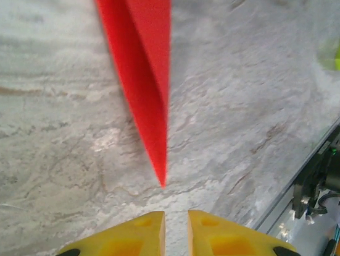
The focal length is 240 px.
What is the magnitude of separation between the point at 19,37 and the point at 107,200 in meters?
0.071

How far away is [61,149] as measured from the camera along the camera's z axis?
8.8cm

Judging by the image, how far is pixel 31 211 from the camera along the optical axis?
8.5 centimetres

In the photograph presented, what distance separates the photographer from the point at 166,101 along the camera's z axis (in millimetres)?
114

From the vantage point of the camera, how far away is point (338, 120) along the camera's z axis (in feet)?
1.371

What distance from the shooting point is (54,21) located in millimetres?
77

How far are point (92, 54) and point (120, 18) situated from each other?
0.056 ft

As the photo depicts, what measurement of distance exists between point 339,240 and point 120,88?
91.3 centimetres

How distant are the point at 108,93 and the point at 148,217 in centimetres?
5.0

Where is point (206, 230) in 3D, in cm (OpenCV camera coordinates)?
(1.1, 3.1, 7.2)

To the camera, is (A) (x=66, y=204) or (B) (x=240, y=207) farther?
(B) (x=240, y=207)

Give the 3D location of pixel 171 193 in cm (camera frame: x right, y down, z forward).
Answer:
(0.1, 3.7, 13.8)

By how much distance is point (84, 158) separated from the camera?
0.312ft

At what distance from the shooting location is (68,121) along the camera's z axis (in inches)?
3.44

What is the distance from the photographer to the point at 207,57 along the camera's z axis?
0.134 m

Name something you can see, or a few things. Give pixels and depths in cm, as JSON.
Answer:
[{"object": "red point", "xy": [157, 125], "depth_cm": 11.3}]

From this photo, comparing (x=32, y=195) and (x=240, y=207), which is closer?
(x=32, y=195)

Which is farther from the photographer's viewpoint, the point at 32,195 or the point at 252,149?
the point at 252,149
